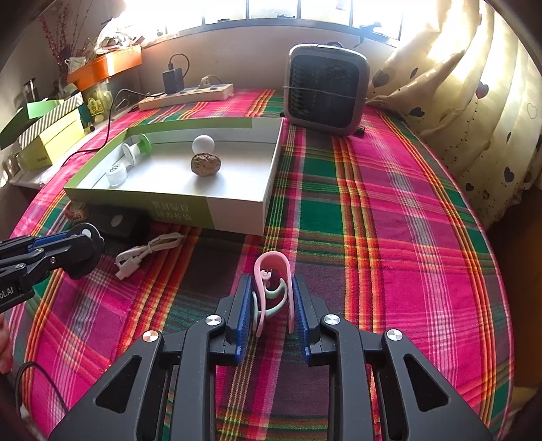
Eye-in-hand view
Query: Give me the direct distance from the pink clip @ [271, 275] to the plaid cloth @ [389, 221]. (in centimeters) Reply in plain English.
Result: Measured point to point, the pink clip @ [271, 275] and the plaid cloth @ [389, 221] are 12.2 cm apart.
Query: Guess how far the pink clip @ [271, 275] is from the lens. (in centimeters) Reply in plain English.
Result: In this image, the depth of the pink clip @ [271, 275] is roughly 12.5 cm.
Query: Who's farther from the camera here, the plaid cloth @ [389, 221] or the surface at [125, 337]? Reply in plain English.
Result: Of the plaid cloth @ [389, 221] and the surface at [125, 337], the more remote from the camera is the plaid cloth @ [389, 221].
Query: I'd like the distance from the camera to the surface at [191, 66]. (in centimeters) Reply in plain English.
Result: Seen from the camera, the surface at [191, 66] lies at a depth of 45.6 cm.
